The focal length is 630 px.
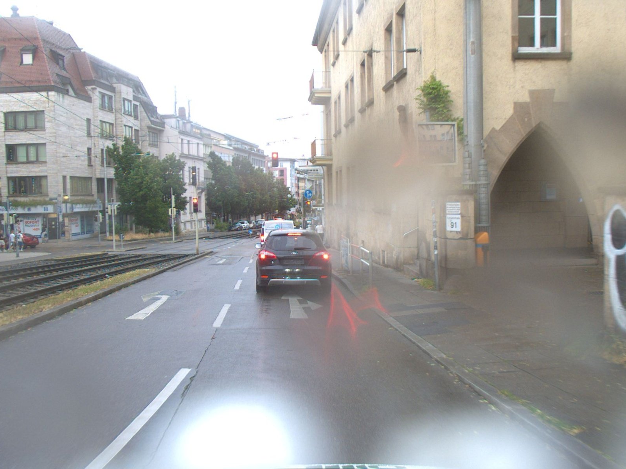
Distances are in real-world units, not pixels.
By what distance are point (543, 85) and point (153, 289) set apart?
437 inches

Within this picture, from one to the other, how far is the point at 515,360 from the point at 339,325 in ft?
12.7

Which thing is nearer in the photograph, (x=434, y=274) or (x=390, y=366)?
(x=390, y=366)

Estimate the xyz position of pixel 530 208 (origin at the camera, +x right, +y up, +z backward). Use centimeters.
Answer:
(672, 77, -1937)

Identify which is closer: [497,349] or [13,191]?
[497,349]

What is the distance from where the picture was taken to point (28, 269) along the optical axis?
26.8 metres

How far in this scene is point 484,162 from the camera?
14.3 m

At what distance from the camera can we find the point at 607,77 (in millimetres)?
15853

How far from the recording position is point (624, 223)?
6.92m

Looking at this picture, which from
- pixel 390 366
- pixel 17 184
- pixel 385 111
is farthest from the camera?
pixel 17 184

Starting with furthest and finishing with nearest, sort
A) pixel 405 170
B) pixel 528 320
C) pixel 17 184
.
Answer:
1. pixel 17 184
2. pixel 405 170
3. pixel 528 320

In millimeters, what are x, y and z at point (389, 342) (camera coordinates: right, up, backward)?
(1094, -1477, -9025)

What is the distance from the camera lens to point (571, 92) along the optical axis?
15.4 meters

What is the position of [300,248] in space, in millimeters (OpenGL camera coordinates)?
(-280, -308, -14167)

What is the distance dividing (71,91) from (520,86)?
6316 centimetres

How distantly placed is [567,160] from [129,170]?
198 ft

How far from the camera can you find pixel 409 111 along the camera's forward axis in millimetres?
17358

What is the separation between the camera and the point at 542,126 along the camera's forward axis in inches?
623

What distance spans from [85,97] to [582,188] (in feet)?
212

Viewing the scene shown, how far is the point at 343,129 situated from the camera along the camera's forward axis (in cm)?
3273

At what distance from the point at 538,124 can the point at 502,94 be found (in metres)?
1.17

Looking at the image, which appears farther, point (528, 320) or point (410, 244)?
point (410, 244)

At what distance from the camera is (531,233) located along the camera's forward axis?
1945 cm
